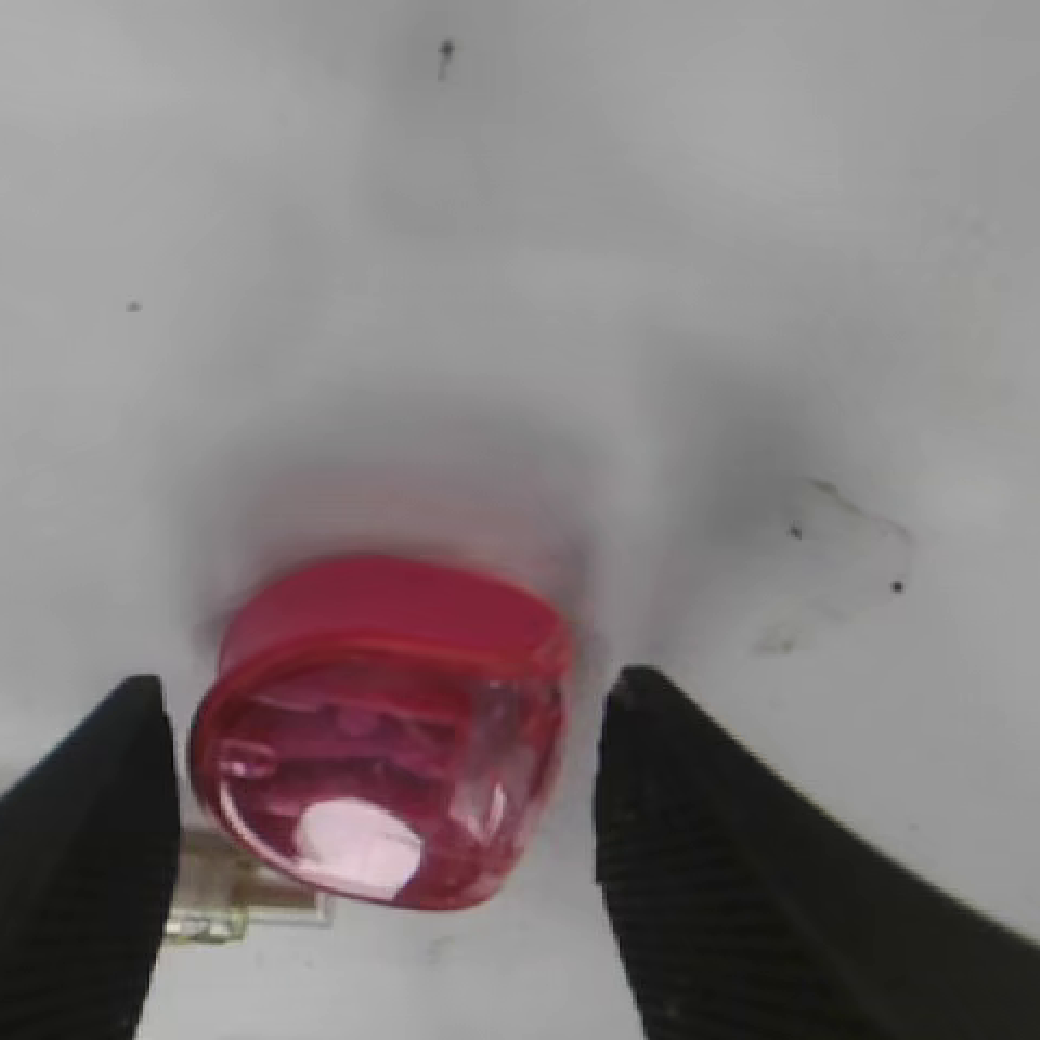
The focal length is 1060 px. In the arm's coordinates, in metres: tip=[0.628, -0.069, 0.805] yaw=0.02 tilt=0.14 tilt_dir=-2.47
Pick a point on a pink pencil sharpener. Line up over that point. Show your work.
Pink pencil sharpener: pixel (382, 735)
Going straight down, the gripper lands at: (380, 701)
Offset right in the picture: about 0.001 m
Offset up in the picture: about 0.000 m
Picture right, in the arm's axes = (cos(yaw), sin(yaw)) = (cos(0.02), sin(0.02)) = (1.000, 0.020)
Picture up, in the arm's axes = (-sin(yaw), cos(yaw)) = (-0.020, 1.000)
Move = offset right * picture right + offset up * picture up = 0.001 * (1.000, 0.020) + 0.000 * (-0.020, 1.000) = (0.001, 0.000) m
New position = tip + move = (0.628, -0.069) + (0.001, 0.000) = (0.629, -0.069) m
Distance to move = sqrt(0.001^2 + 0.000^2) = 0.001 m
Lined up to begin with (within 0.02 m)? 0.001 < 0.02, so yes
